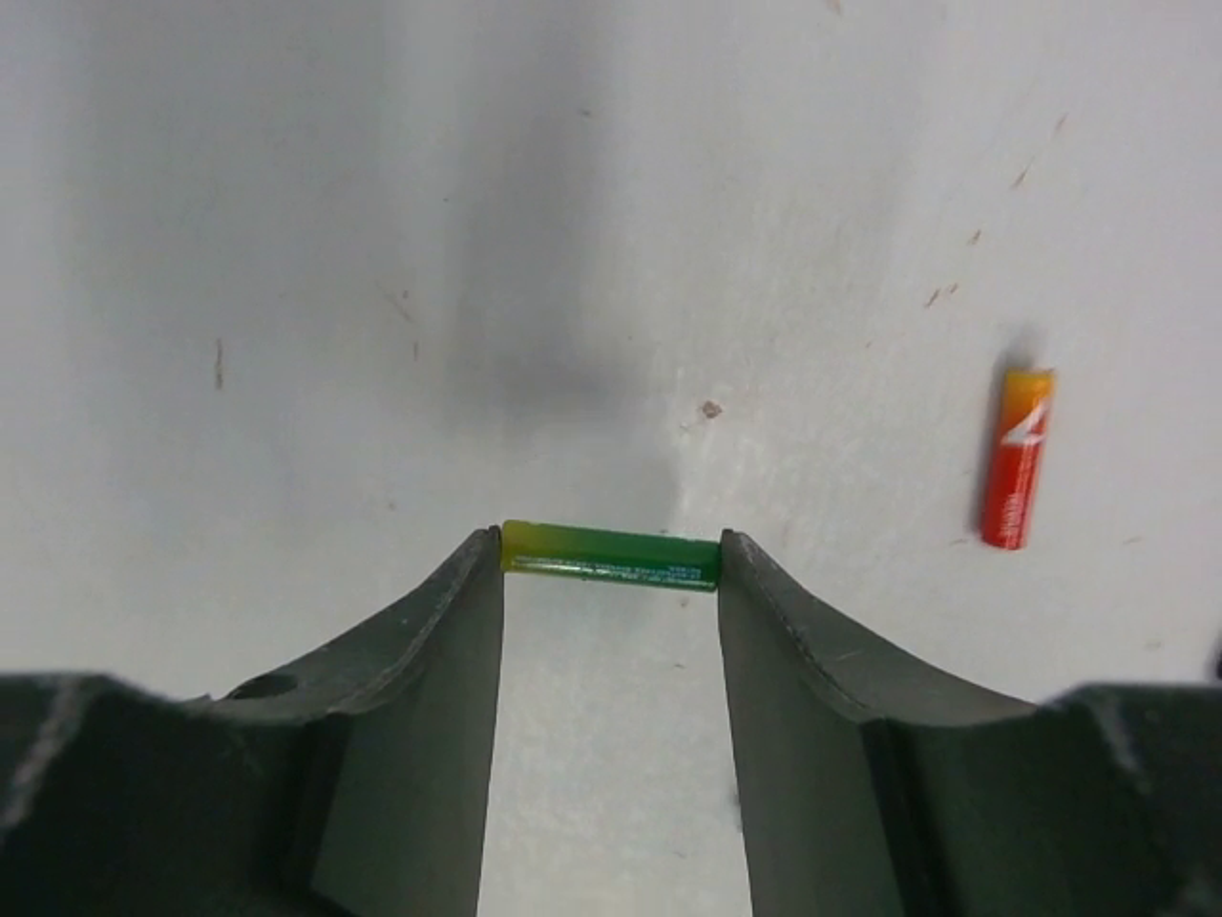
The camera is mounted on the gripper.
> Between the green battery near (x=663, y=562) and the red battery near (x=1028, y=390), which is nearer the lens?
the green battery
